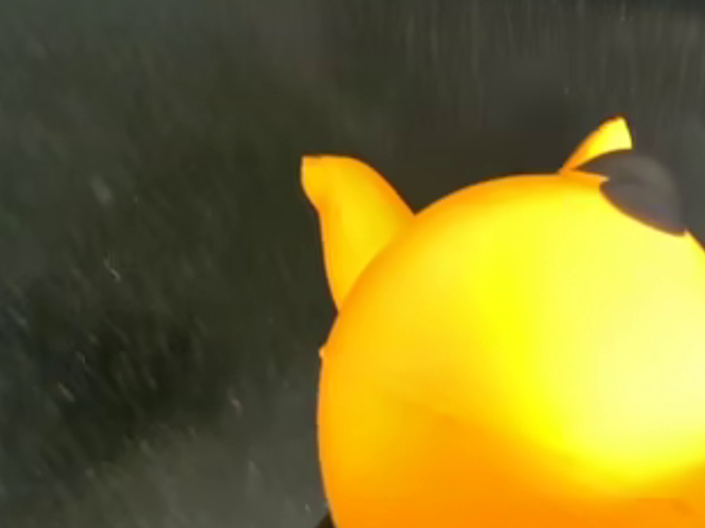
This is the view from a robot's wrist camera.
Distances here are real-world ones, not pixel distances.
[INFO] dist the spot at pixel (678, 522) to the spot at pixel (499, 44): 193 millimeters
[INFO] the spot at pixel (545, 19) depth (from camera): 226 millimeters
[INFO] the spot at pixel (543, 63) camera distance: 225 millimeters
